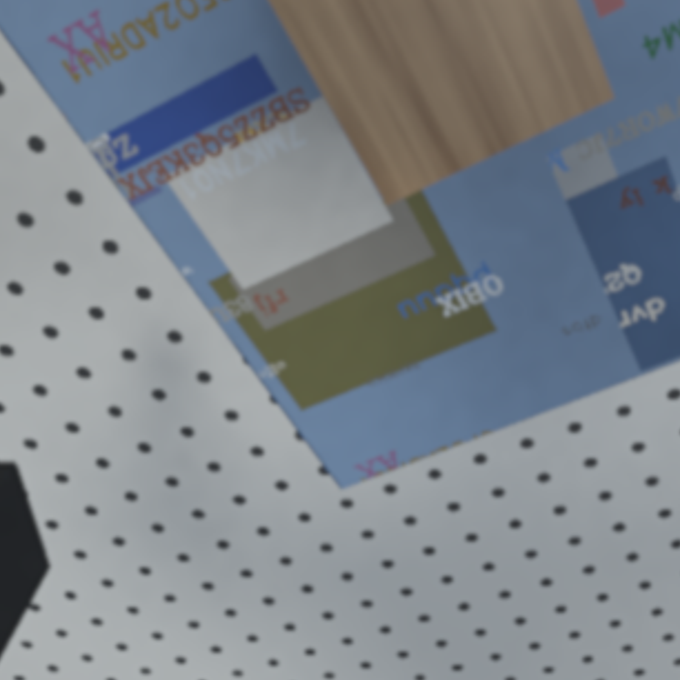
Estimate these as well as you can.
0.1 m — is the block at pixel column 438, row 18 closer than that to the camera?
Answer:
yep
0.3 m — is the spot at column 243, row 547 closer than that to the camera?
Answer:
yep
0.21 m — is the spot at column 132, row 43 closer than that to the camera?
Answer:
yep
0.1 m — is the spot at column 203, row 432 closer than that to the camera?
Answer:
nope
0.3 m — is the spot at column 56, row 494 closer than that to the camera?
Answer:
yep
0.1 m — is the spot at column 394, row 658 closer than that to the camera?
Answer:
nope
